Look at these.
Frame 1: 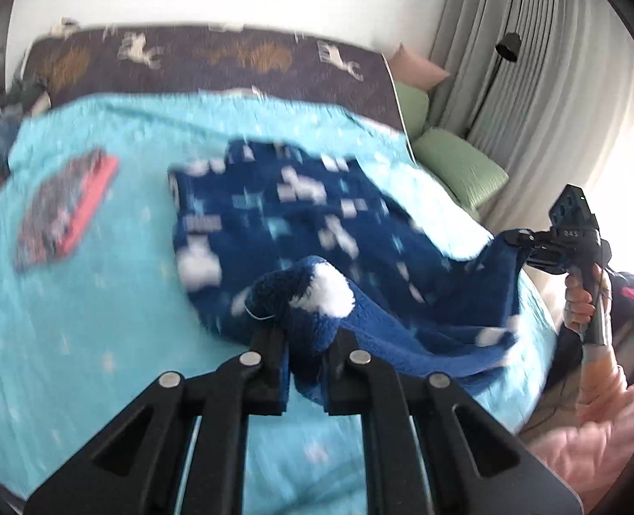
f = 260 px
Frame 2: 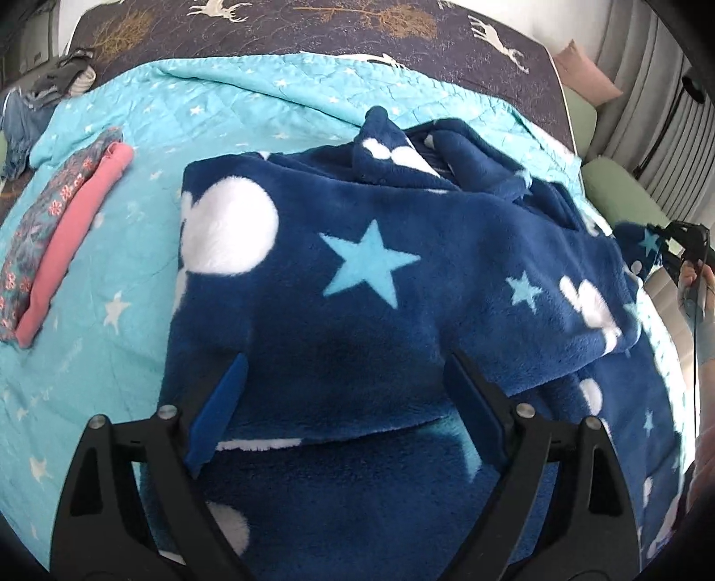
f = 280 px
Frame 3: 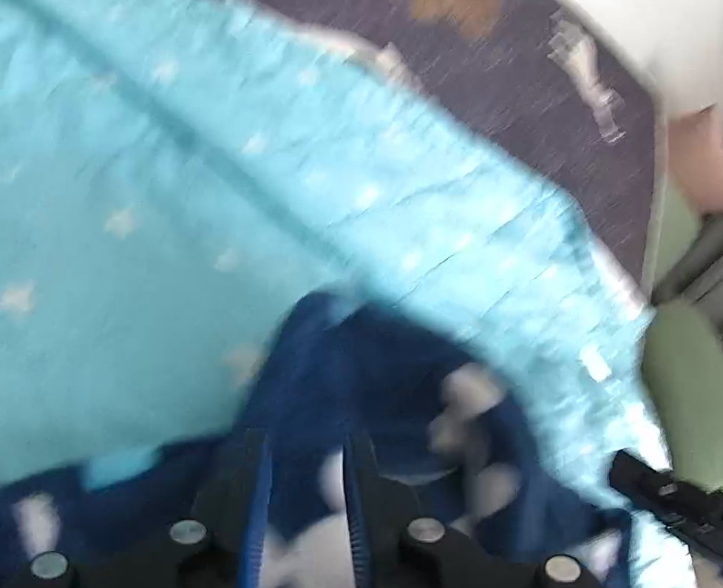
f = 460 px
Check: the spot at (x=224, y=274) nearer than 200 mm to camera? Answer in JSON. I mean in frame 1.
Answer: {"result": false}
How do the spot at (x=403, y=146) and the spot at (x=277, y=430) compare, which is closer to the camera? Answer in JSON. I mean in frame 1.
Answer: {"result": "spot at (x=277, y=430)"}
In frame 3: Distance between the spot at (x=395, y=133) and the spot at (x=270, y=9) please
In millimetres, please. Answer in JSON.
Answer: {"result_mm": 234}
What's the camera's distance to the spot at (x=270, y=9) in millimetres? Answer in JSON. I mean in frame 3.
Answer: {"result_mm": 491}
